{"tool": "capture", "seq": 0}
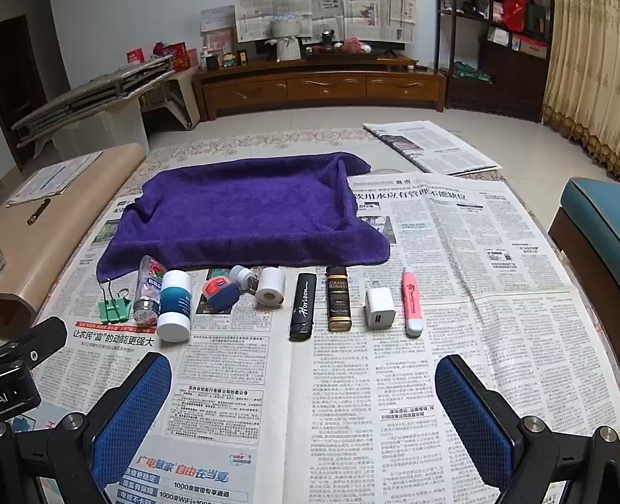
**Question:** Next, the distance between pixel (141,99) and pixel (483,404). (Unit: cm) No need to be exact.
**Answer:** 254

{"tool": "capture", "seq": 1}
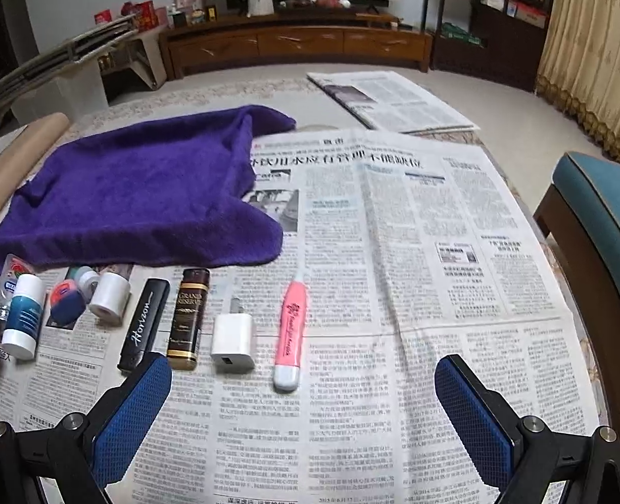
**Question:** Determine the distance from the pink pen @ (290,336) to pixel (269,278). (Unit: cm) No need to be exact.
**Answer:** 6

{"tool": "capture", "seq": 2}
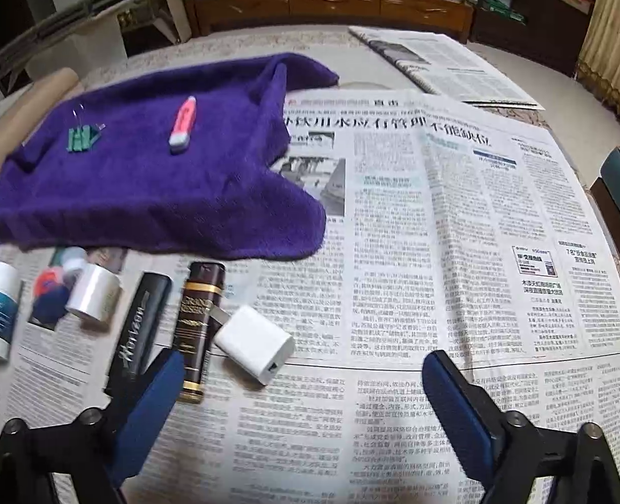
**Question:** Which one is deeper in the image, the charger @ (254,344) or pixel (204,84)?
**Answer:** pixel (204,84)

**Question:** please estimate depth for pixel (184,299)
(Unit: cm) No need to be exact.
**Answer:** 16

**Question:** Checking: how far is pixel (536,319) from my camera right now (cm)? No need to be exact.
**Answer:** 15

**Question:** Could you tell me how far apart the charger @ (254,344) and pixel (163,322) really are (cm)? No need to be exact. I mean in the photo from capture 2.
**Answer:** 7

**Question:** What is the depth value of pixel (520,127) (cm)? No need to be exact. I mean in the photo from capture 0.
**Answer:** 195

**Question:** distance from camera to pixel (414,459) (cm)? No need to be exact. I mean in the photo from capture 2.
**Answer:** 12

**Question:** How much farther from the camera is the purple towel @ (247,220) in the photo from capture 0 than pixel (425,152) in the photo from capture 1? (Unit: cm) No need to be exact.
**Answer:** 8

